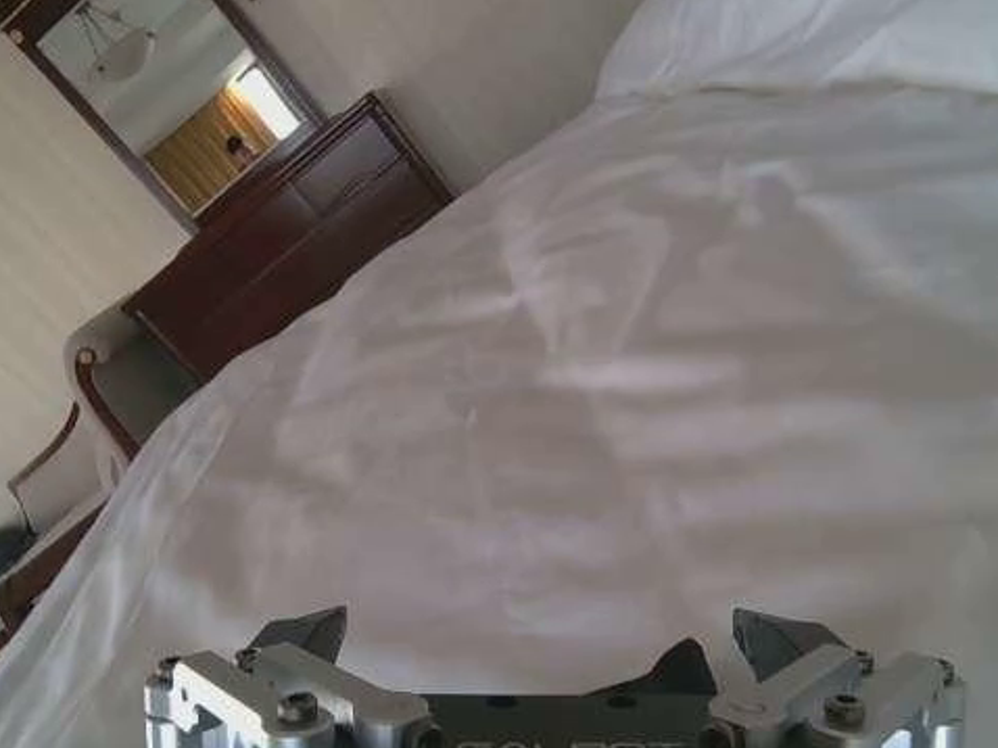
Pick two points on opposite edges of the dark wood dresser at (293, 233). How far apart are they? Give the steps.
Actual span ≈ 114.0 cm
Edge pixels: (159, 339), (408, 143)
Span in pixels = √((408 − 159)² + (339 − 143)²) = 317 px
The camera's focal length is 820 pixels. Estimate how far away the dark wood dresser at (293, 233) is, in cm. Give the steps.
Distance = focal length × actual span ÷ span in pixels = 820 × 114.0 ÷ 317 = 294.9 cm
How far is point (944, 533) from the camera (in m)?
0.23
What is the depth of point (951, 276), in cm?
31.4
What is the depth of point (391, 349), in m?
0.77
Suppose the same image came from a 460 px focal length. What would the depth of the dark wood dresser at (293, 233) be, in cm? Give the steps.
Distance = focal length × actual span ÷ span in pixels = 460 × 114.0 ÷ 317 = 165.4 cm
